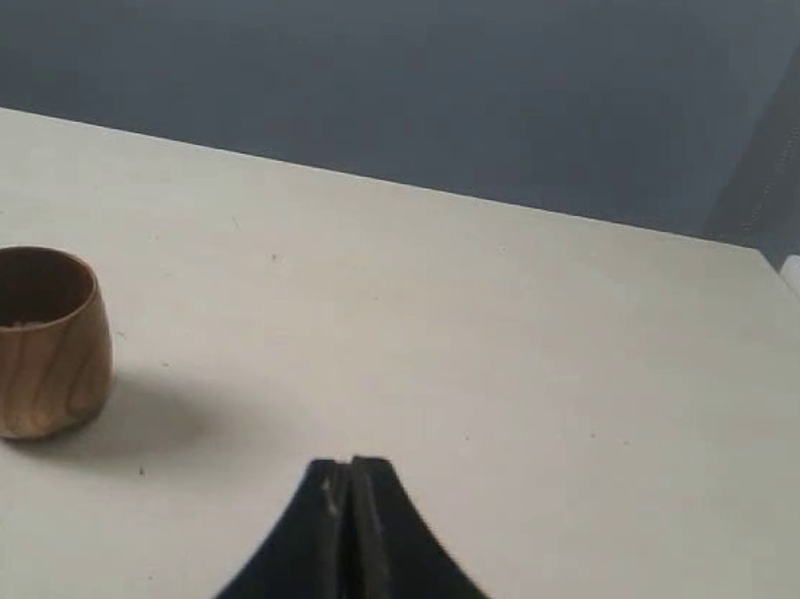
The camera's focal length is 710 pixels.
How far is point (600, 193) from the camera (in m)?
0.96
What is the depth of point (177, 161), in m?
0.65
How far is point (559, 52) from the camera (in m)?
0.85
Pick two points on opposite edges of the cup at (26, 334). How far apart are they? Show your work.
True size ≈ 9.3 cm
Edges: (26, 247), (26, 438)
Apparent size = 438 − 247 = 191 px
